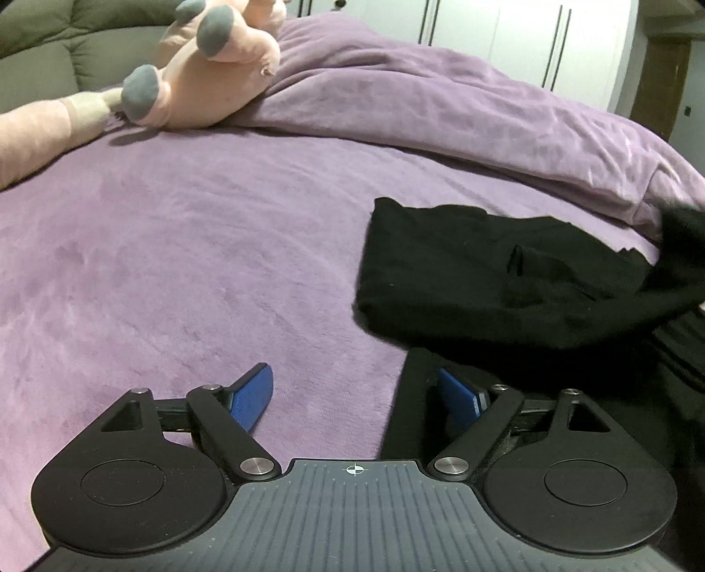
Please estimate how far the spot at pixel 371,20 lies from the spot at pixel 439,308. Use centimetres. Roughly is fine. 217
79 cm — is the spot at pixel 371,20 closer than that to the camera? No.
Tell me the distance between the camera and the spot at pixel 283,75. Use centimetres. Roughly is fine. 50
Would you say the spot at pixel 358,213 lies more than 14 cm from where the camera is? Yes.
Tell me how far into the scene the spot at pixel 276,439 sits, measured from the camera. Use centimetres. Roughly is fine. 13
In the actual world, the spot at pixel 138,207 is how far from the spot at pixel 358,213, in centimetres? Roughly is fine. 22
